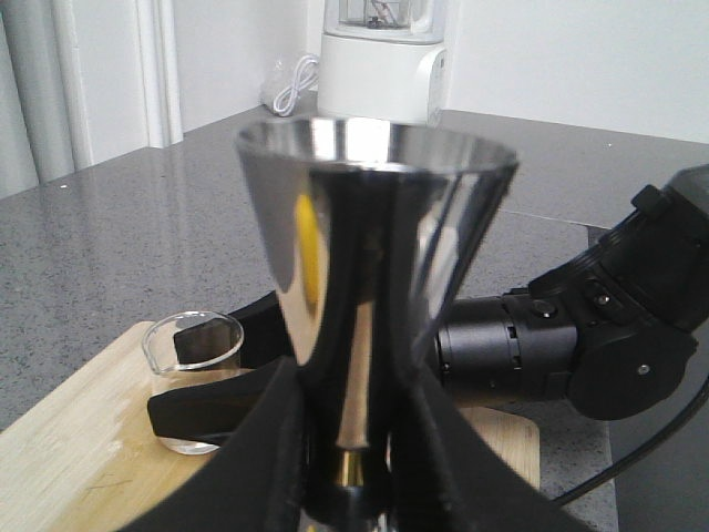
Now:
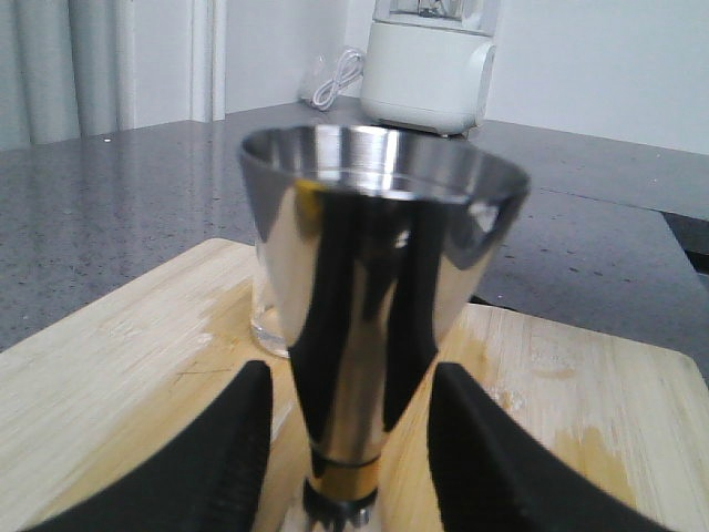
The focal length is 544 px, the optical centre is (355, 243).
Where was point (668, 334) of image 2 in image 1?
hidden
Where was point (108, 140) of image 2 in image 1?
[64, 186]
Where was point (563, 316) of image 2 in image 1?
hidden
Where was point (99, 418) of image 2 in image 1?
out of view
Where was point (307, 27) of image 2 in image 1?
[264, 32]
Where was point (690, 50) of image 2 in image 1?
[643, 37]
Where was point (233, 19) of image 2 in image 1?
[184, 42]
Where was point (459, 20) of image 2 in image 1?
[407, 27]
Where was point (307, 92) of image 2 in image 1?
[268, 97]
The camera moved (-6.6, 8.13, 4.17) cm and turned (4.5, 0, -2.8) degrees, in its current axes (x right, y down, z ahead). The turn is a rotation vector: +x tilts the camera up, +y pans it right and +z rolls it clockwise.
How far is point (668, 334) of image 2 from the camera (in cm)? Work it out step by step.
Same point in image 1: hidden, so can't triangulate
Depth by eye ≈ 33.8 cm
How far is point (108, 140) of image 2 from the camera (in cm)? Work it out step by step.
Same point in image 1: (64, 186)
Lens distortion: small
Corrected for the turn = (64, 186) rotated by (-4.5, 0, 2.8) degrees = (68, 215)
Shift in y = 215 − 140 = 75 px
Pixels from centre = 215 − 243 = -28 px
Depth = (focal length × move down − pixels from centre × move ahead) ÷ shift = (544 × 8.13 − (-28) × 4.17) ÷ 75 = (4422.72 − (-116.76)) ÷ 75 = 4539.48 ÷ 75 = 60.5 cm
